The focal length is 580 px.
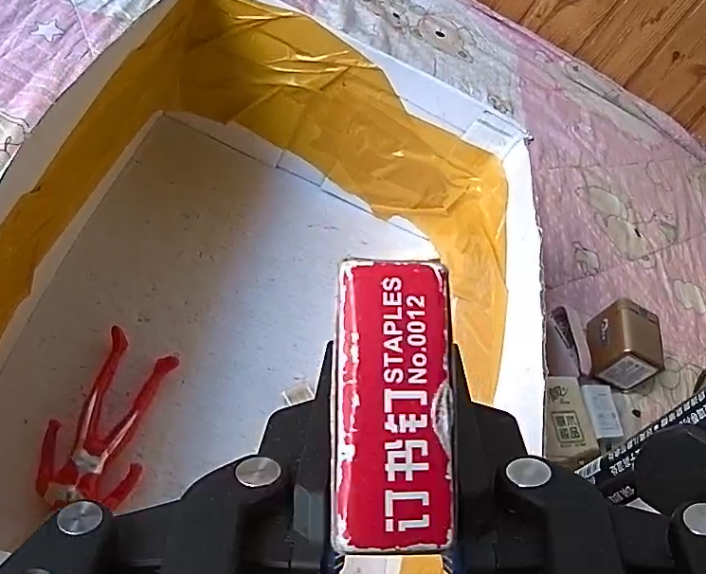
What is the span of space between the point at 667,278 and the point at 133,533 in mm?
598

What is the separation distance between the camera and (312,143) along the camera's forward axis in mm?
381

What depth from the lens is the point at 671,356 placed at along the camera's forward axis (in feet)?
1.582

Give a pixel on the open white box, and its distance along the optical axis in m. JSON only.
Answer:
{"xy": [515, 174], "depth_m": 0.329}

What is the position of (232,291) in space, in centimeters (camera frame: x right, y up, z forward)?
(-7.1, -0.3, 33.8)

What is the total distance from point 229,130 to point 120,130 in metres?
0.092

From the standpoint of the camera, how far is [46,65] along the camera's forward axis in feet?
1.177

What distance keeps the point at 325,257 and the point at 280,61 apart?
129mm

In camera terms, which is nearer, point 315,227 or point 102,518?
point 102,518

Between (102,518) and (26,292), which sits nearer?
(102,518)

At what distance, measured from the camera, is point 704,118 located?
747 mm

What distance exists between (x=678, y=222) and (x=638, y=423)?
329 mm

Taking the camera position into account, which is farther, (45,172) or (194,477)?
(194,477)

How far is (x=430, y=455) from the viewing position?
6.7 cm

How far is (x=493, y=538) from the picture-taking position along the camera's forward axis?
7.6 cm

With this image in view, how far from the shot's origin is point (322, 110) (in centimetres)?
35.5

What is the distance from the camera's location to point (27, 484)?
23.3cm

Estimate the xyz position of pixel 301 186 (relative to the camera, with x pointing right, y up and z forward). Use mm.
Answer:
(-36, 71, 404)
